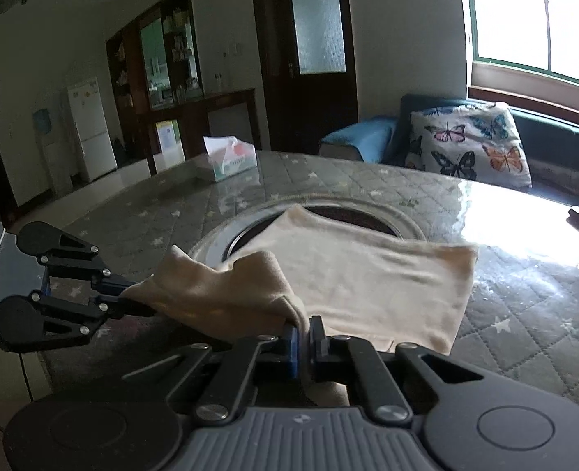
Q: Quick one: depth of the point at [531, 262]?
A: 308 millimeters.
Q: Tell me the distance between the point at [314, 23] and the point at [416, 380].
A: 2891 millimeters.
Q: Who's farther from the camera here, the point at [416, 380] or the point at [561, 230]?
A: The point at [561, 230].
